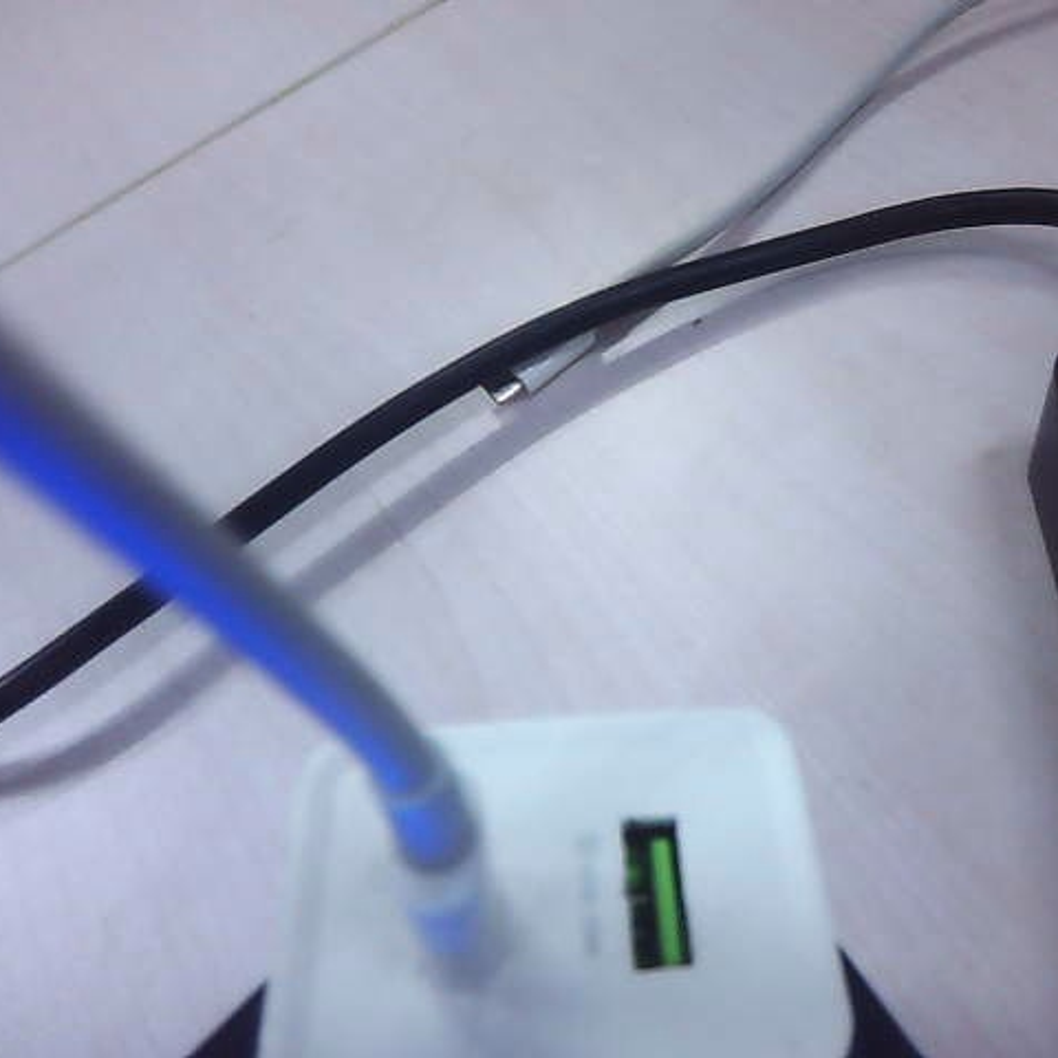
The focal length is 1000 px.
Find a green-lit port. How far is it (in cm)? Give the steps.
Pixel: (662, 946)
Opposite edges: (648, 821), (663, 966)
Apparent size = sqrt((663 - 648)^2 + (966 - 821)^2) = 146 px
Physical size: about 1.1 cm
Distance from the camera = focal length * physical size / apparent size = 1000 * 1.1 / 146 = 7.5 cm
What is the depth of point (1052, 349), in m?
0.20
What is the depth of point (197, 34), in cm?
33.0
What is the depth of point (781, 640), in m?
0.18
